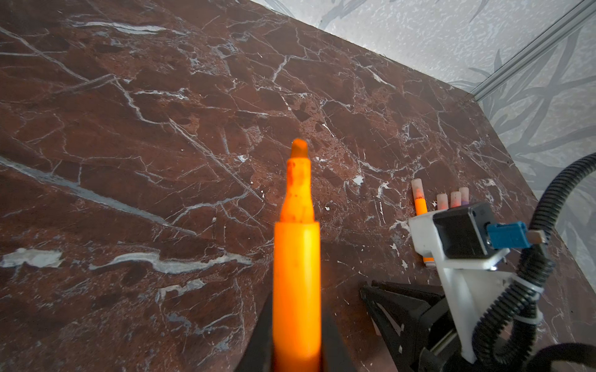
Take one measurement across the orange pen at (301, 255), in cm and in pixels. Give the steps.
Real size ≈ 1.5 cm
Edges: (273, 255), (320, 255)
Apparent size = 320 − 273 = 47 px
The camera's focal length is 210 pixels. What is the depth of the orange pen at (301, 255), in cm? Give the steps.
Distance = focal length × real size ÷ apparent size = 210 × 1.5 ÷ 47 = 6.7 cm
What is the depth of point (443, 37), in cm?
56.9
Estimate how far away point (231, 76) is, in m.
0.313
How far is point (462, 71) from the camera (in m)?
0.666
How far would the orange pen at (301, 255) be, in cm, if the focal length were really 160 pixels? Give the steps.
Distance = focal length × real size ÷ apparent size = 160 × 1.5 ÷ 47 = 5.1 cm
